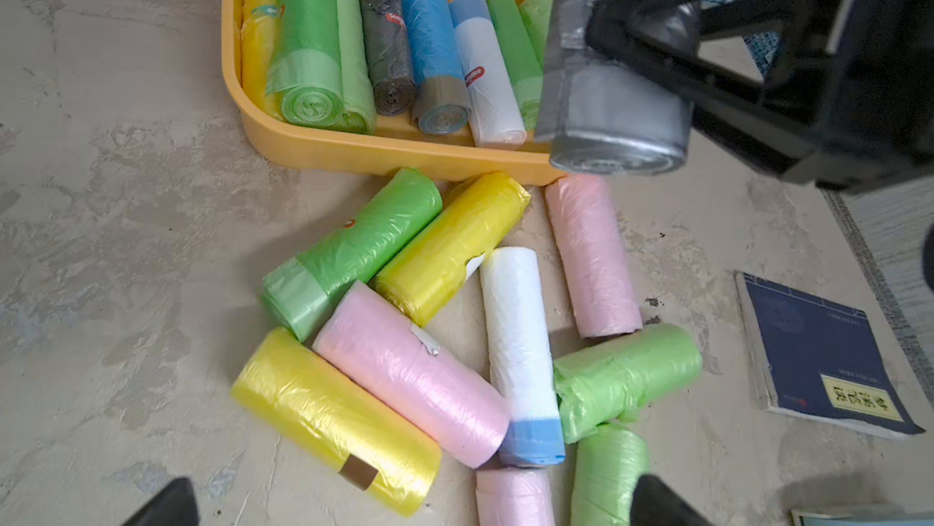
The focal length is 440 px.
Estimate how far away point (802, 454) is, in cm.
41.3
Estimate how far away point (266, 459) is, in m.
0.276
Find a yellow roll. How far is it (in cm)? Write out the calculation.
Pixel: (289, 388)
Edges: (251, 357), (427, 490)
Apparent span = √((427 − 251)² + (490 − 357)²) = 221 px
Actual span ≈ 12.7 cm
Depth = focal length × actual span ÷ apparent span = 440 × 12.7 ÷ 221 = 25.3 cm
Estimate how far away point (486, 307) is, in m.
0.346
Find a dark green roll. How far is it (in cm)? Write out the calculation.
Pixel: (303, 288)
Edges: (275, 318), (426, 176)
Apparent span = √((426 − 275)² + (318 − 176)²) = 207 px
Actual span ≈ 14.4 cm
Depth = focal length × actual span ÷ apparent span = 440 × 14.4 ÷ 207 = 30.6 cm
